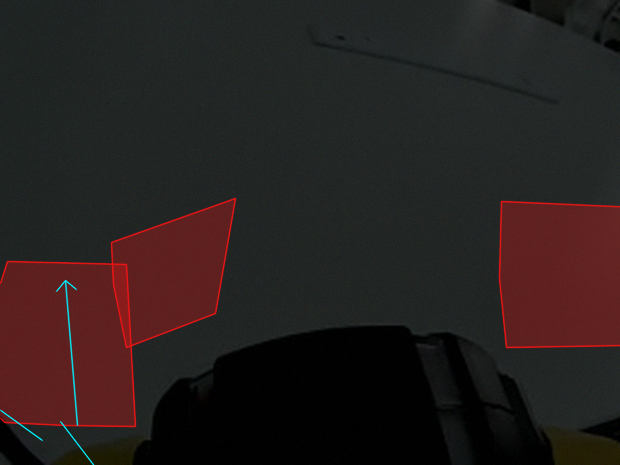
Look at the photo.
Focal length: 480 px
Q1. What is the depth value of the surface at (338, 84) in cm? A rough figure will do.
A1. Estimated at 35 centimeters.

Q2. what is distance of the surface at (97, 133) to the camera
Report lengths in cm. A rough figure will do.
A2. Maybe 24 centimeters.

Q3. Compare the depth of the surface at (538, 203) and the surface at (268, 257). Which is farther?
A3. The surface at (538, 203), by depth.

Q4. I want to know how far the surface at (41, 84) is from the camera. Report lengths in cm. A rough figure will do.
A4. Roughly 27 centimeters from the viewpoint.

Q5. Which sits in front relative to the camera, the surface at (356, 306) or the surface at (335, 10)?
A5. The nearer one is the surface at (356, 306).

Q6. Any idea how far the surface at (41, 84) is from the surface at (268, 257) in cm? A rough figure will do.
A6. Somewhere around 20 centimeters.

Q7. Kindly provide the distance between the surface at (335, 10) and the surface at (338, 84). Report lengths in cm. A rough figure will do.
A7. The distance is about 20 centimeters.

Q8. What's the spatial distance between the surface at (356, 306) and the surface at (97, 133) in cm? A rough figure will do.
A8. The distance is about 17 centimeters.

